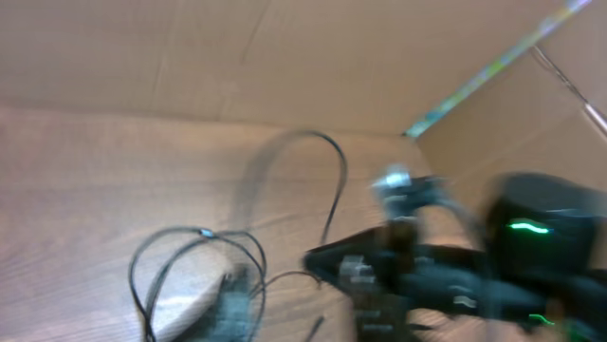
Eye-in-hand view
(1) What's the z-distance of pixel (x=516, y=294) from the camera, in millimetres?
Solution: about 240 mm
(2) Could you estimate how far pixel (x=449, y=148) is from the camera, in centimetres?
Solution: about 104.0 cm
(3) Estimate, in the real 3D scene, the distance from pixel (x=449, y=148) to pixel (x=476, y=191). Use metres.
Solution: about 0.168 m
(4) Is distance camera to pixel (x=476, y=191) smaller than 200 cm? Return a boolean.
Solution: true
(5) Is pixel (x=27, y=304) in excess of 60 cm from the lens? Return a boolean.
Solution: false
